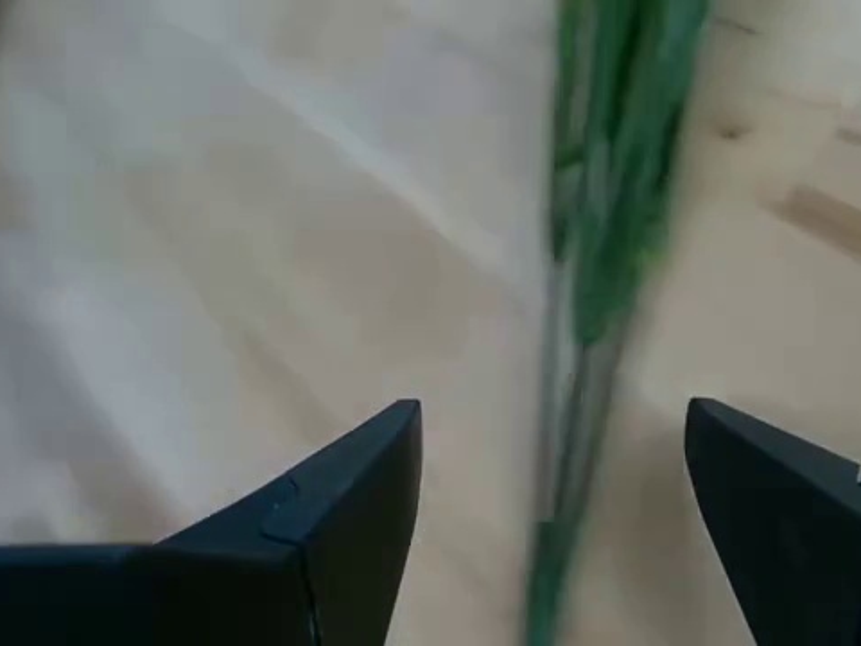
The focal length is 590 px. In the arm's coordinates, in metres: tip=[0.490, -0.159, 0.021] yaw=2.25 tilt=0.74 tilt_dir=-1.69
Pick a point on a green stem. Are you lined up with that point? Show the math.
Green stem: at (591, 341)
Going straight down, the gripper lands at: (613, 422)
Offset right in the image ≈ -0.004 m
Offset up in the image ≈ 0.019 m
Image right, in the arm's axes = (cos(yaw), sin(yaw)) = (cos(2.25), sin(2.25)) = (-0.628, 0.778)
Image up, in the arm's axes = (-sin(yaw), cos(yaw)) = (-0.778, -0.628)
Move = offset right × image right + offset up × image up = -0.004 × (-0.628, 0.778) + 0.019 × (-0.778, -0.628) = (-0.012, -0.015) m
Goal = tip + move = (0.490, -0.159) + (-0.012, -0.015) = (0.478, -0.174) m
Length of the move = √((-0.012)² + (-0.015)²) = 0.019 m
Lined up (within 0.02 m)? 0.019 < 0.02, so yes
